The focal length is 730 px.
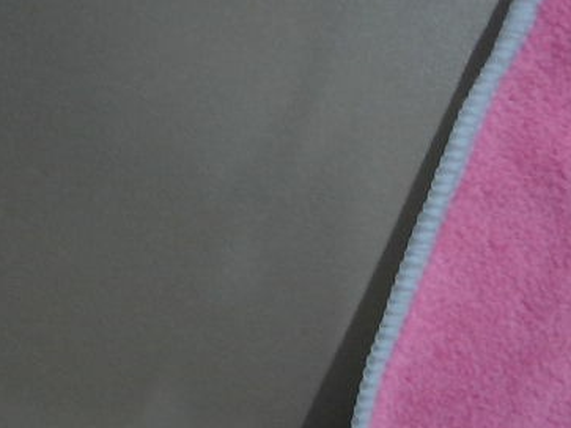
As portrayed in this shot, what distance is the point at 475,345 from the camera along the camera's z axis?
183mm

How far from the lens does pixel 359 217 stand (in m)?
0.17

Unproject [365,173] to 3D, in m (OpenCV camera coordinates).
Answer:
(0.019, -0.010, 0.173)

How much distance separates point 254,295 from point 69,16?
0.07 metres

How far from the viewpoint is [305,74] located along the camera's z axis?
0.549ft

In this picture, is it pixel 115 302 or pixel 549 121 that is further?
pixel 549 121

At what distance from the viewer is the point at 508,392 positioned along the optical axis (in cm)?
18.6

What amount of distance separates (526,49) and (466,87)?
2.0 centimetres

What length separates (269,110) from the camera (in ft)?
0.54

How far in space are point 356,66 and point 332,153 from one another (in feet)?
0.07

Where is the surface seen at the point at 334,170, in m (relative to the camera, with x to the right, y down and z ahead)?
(0.011, -0.010, 0.171)

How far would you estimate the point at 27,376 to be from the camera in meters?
0.15

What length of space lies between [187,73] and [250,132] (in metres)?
0.02

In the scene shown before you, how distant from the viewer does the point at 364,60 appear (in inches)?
6.75

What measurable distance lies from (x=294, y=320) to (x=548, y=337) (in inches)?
2.70

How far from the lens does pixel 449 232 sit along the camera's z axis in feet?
0.59

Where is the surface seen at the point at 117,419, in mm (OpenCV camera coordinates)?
(-36, 44, 160)

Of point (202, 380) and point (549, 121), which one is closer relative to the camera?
point (202, 380)

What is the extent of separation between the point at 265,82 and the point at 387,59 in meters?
0.03

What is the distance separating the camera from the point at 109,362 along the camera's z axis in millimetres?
158
